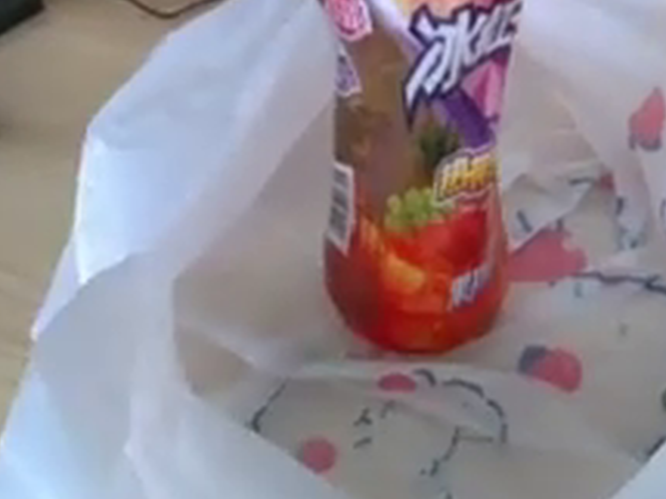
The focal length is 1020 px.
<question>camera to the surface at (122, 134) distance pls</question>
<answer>28.7 cm</answer>
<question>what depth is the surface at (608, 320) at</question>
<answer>34.7 cm</answer>
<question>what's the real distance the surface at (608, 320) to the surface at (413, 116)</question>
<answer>11.0 cm</answer>
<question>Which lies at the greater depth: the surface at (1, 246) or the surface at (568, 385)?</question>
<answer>the surface at (1, 246)</answer>
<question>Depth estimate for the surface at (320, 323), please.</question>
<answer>33.8 cm</answer>
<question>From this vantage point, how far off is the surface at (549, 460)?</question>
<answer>30.1 cm</answer>
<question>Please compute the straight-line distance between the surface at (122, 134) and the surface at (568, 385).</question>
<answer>15.7 cm</answer>
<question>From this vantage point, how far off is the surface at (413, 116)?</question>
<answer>28.5 cm</answer>
